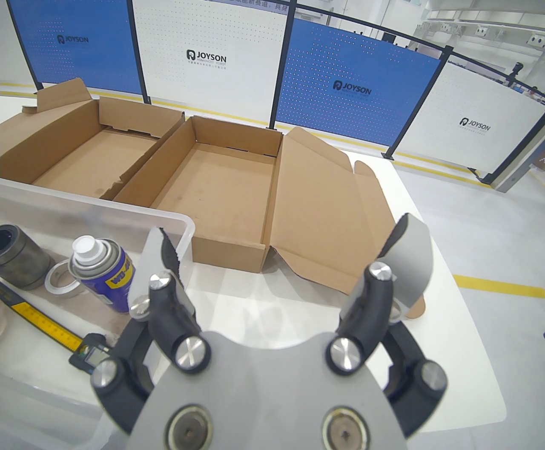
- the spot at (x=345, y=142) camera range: 241.4 centimetres
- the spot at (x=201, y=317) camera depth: 24.7 centimetres
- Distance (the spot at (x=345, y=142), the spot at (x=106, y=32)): 278.9 centimetres
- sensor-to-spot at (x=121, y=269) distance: 18.4 centimetres
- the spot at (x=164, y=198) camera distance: 36.1 centimetres
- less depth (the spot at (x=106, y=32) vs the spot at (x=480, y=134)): The spot at (x=106, y=32)
